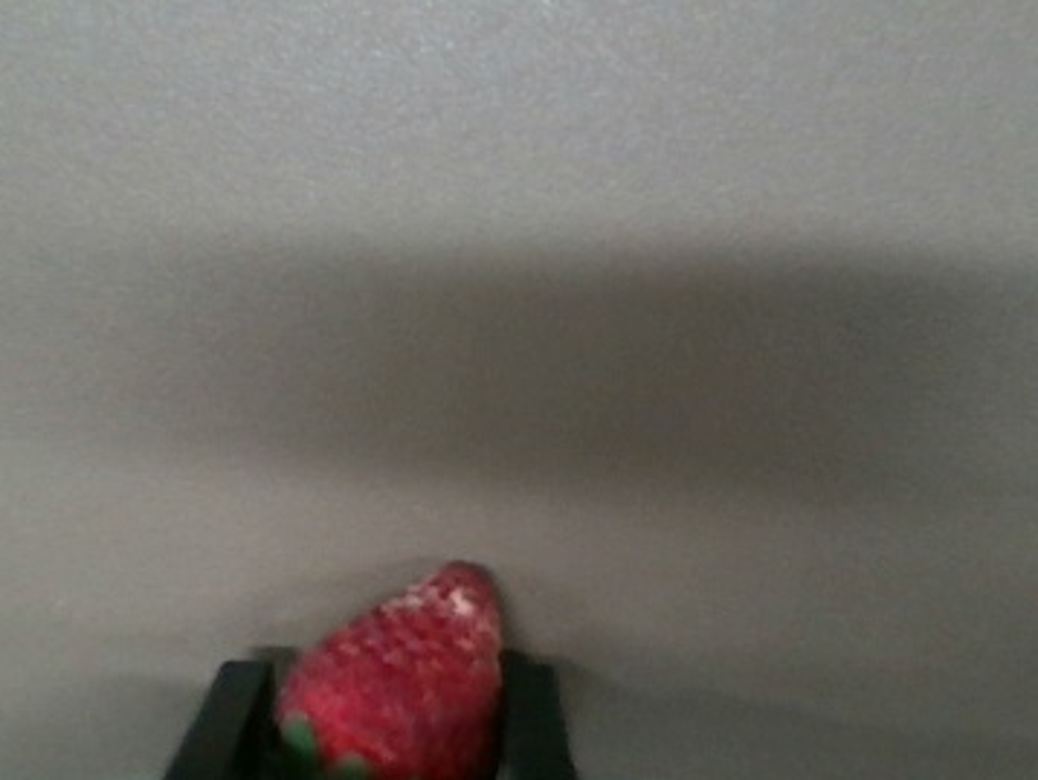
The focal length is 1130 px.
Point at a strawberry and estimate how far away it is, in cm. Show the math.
Pixel: (389, 711)
Edges: (276, 716), (497, 716)
Size in pixels = 497 − 276 = 221 px
Actual size ≈ 2.8 cm
Depth = focal length × actual size ÷ size in pixels = 1130 × 2.8 ÷ 221 = 14.3 cm
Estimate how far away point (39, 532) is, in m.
0.158
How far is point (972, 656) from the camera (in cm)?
14.7
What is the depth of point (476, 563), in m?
0.152
